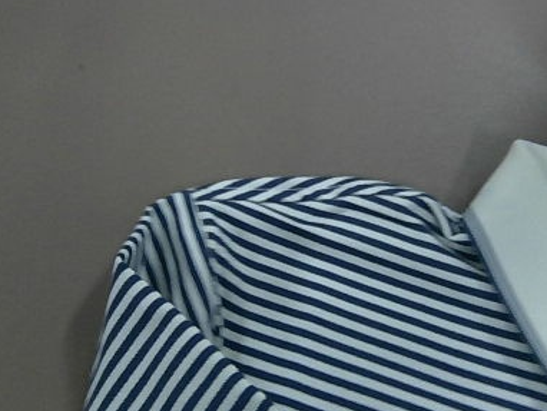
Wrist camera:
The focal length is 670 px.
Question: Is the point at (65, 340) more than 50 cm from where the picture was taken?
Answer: no

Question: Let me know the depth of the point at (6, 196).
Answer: 25.7 cm

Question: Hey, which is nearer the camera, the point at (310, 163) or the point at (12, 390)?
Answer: the point at (12, 390)

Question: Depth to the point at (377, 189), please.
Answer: 26.6 cm

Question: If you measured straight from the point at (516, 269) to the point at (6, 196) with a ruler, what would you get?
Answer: 19.7 cm

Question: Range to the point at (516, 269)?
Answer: 25.4 cm

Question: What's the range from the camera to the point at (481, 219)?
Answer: 25.9 cm

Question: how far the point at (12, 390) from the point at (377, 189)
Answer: 15.3 cm

